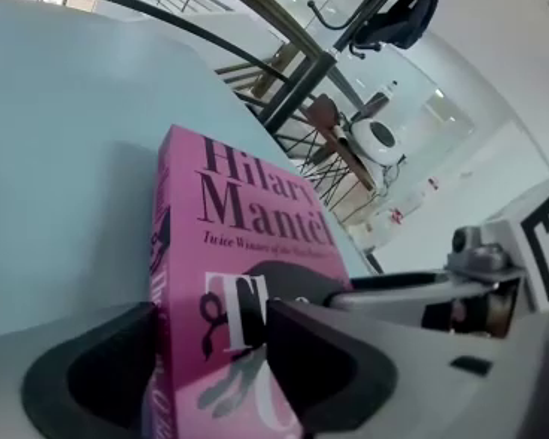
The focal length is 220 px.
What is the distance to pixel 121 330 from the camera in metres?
0.06

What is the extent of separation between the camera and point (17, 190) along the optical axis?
79 millimetres

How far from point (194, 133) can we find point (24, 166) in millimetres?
130

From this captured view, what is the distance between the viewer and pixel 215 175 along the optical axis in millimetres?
152

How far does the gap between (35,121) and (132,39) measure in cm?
34.3

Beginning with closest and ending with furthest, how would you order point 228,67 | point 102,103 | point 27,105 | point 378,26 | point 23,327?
1. point 23,327
2. point 27,105
3. point 102,103
4. point 378,26
5. point 228,67

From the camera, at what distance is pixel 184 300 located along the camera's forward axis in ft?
0.33

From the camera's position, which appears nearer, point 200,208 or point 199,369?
point 199,369

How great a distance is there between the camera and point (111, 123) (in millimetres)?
163

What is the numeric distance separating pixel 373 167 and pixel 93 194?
125.2 cm

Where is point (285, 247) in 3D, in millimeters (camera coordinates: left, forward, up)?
(-8, 167, -20)

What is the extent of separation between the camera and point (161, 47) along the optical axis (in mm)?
357

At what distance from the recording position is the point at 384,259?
2635 mm

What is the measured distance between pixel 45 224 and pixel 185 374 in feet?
0.38

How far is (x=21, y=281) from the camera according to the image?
0.222 ft

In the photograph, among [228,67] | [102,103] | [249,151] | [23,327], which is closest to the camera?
[23,327]

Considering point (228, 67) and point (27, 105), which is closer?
point (27, 105)

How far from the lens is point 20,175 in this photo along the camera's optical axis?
8.3cm

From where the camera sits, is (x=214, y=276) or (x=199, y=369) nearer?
(x=199, y=369)

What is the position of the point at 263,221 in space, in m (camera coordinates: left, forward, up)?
(0.008, 0.163, -0.002)

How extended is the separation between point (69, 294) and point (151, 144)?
159mm

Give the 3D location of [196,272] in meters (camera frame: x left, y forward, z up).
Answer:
(0.042, 0.119, -0.030)

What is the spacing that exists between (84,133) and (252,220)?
16.1 cm
